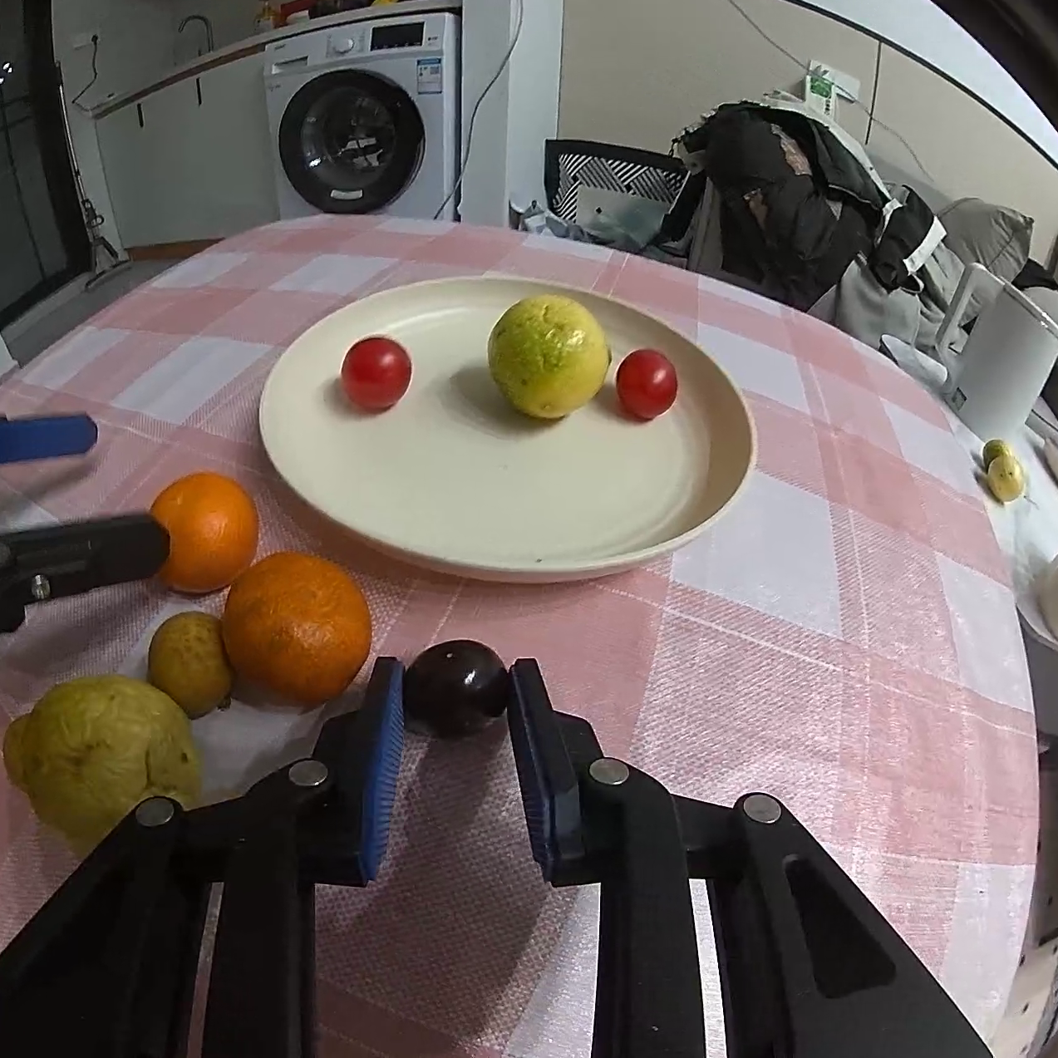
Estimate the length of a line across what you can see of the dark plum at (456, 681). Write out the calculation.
Actual size ~ 2.4 cm
Endpoints: (456, 640), (456, 738)
Size in pixels = 738 - 640 = 98 px
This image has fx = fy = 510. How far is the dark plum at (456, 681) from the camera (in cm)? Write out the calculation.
Depth = focal length * actual size / size in pixels = 510 * 2.4 / 98 = 12.5 cm
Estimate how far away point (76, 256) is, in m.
1.611
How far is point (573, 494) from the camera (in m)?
0.183
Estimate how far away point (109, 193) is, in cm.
156.1
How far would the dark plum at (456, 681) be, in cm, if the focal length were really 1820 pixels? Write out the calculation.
Depth = focal length * actual size / size in pixels = 1820 * 2.4 / 98 = 44.6 cm
